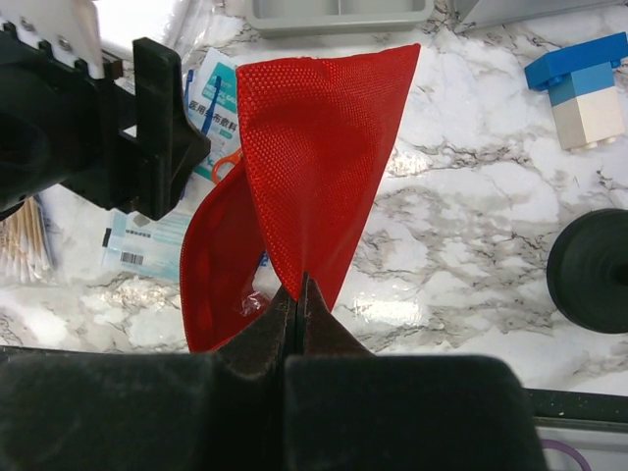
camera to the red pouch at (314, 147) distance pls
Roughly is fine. 12 cm
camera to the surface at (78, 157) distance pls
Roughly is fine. 19 cm
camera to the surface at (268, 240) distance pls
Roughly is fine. 11 cm
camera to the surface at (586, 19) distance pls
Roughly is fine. 33 cm
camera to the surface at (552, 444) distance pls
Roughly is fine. 35 cm
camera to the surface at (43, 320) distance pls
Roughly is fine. 34 cm
